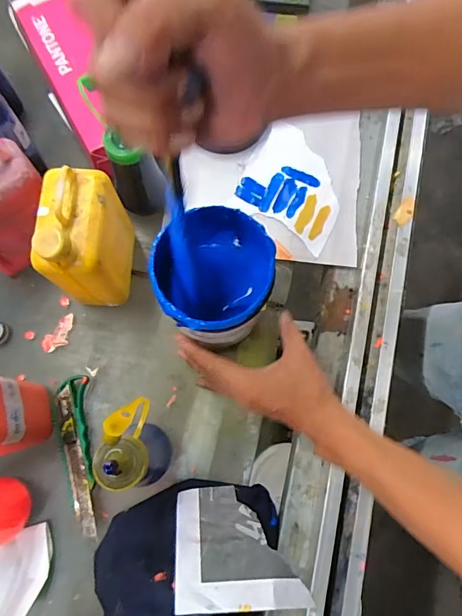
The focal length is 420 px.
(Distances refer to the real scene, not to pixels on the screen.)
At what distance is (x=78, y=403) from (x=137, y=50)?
381 millimetres

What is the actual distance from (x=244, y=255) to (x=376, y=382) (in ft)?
0.704

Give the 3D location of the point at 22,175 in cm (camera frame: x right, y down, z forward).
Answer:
(-19.9, -12.6, 40.3)

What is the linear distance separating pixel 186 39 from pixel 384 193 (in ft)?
1.239

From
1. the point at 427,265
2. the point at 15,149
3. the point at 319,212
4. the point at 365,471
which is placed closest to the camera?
the point at 365,471

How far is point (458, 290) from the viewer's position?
4.410 ft

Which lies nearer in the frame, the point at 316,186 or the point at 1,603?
the point at 1,603

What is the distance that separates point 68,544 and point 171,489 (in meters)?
0.121

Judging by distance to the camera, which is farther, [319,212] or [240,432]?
[319,212]

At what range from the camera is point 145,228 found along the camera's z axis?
0.539m

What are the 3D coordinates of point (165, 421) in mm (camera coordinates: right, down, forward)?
(-74, 128, 478)

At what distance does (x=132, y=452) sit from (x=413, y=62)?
35.2 centimetres

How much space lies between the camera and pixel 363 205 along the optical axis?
0.564m

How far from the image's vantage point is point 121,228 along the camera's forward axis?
18.06 inches

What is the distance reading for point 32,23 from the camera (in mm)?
528

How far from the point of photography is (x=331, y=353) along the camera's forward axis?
49.9 centimetres

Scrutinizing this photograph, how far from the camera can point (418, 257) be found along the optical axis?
1350 millimetres

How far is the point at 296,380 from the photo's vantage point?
414mm

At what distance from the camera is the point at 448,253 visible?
52.65 inches

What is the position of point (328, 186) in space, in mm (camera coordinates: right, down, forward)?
(125, -156, 544)

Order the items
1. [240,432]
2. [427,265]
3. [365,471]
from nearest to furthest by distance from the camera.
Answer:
[365,471] < [240,432] < [427,265]

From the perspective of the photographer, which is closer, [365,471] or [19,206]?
[365,471]

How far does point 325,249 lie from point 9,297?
38.8 centimetres
